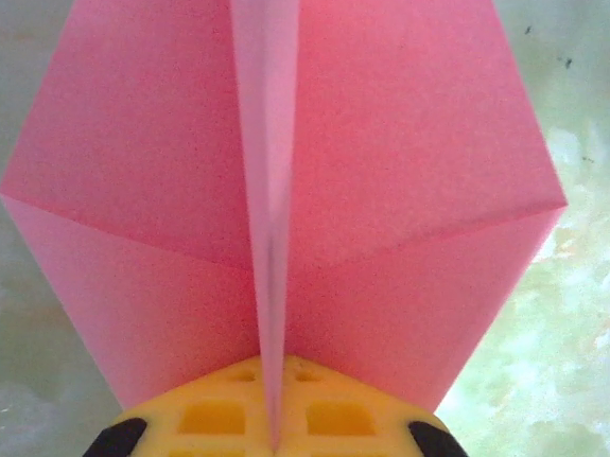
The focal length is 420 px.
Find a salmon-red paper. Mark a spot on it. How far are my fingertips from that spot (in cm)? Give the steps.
Where the fingertips would meet: at (275, 351), depth ~ 9.5 cm
Salmon-red paper: at (203, 176), depth ~ 7.6 cm
Ahead = object depth - fingertip depth = 7.6 - 9.5 = -1.9 cm
Right of the fingertips ~ -1.3 cm
Down from the fingertips ~ -3.8 cm
Total distance = sqrt(ahead**2 + right**2 + down**2) = sqrt((-1.9)**2 + (-1.3)**2 + (-3.8)**2) = 4.4 cm
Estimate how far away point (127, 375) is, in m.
0.088
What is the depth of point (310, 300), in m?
0.080
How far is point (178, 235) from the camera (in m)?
0.075
